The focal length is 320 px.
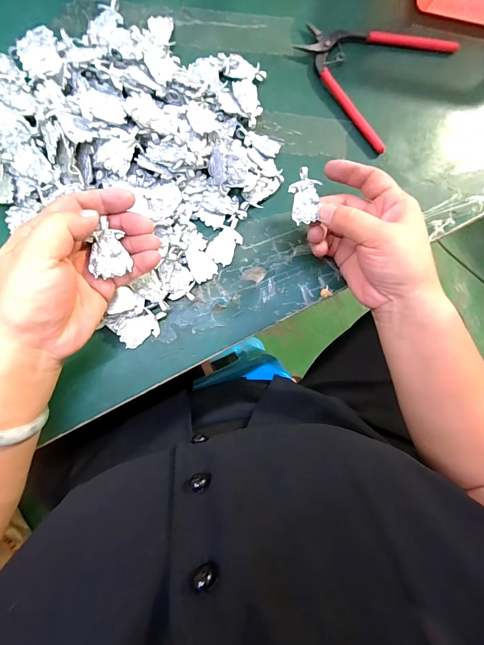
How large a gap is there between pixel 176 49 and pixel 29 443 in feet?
1.227

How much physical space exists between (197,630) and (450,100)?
489 mm

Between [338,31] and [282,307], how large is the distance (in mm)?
291

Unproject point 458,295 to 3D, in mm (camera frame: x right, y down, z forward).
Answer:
(762, -93, 1118)

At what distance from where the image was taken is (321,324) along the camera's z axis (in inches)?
40.72

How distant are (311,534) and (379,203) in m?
0.233

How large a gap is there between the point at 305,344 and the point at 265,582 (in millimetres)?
923

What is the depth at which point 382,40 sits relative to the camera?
0.337 meters

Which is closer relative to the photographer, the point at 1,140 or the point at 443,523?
the point at 443,523

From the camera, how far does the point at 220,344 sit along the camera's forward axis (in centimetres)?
28.3

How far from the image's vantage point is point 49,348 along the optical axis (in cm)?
20.4

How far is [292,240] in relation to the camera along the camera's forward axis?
0.982 feet

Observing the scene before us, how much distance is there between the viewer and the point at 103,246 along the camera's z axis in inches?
8.97

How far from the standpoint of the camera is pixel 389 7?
1.127ft

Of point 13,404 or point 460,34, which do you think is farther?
point 460,34

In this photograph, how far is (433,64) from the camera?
348 millimetres

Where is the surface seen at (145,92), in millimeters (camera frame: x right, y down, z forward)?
(-82, -196, 271)

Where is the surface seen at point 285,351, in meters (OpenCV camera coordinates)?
(0.140, 0.094, 1.036)

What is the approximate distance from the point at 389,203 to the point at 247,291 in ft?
0.440

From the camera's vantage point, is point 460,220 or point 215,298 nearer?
point 215,298

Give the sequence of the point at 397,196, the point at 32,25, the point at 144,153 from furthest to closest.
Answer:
the point at 32,25
the point at 144,153
the point at 397,196

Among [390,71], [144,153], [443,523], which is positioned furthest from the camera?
[390,71]

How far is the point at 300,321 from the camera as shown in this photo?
1048 mm
